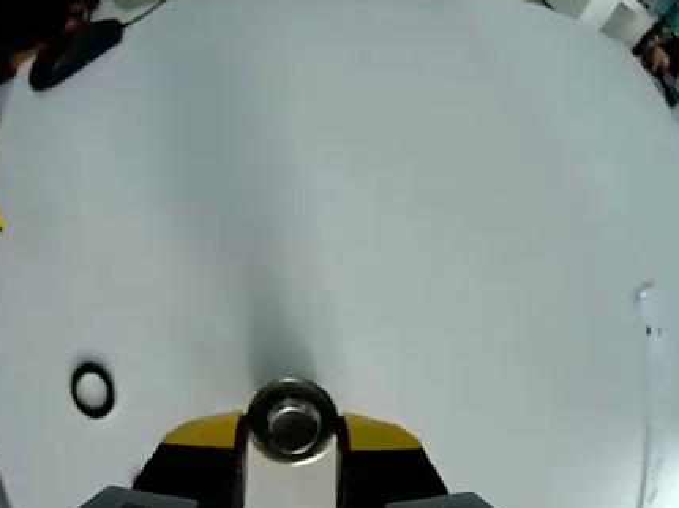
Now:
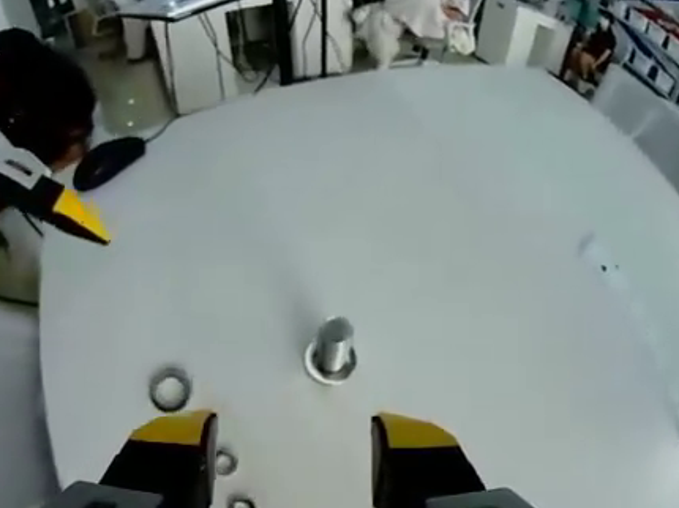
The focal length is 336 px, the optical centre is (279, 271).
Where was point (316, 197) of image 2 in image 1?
[331, 136]
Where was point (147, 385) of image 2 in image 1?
[69, 378]
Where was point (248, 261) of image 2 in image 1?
[211, 222]
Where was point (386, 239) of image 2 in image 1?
[416, 225]
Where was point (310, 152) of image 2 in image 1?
[337, 64]
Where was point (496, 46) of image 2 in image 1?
[571, 2]
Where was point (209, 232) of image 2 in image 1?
[168, 167]
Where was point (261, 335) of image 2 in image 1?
[208, 342]
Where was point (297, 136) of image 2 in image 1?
[324, 38]
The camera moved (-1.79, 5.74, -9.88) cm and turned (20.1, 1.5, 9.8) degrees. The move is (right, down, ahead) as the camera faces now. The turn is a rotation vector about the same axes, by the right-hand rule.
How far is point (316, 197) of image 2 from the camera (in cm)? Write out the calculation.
In image 1: (331, 136)
Lens distortion: too large to triangulate
Depth ≈ 33.2 cm
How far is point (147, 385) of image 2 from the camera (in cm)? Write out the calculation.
In image 1: (69, 378)
Lens distortion: too large to triangulate
Depth ≈ 23.7 cm
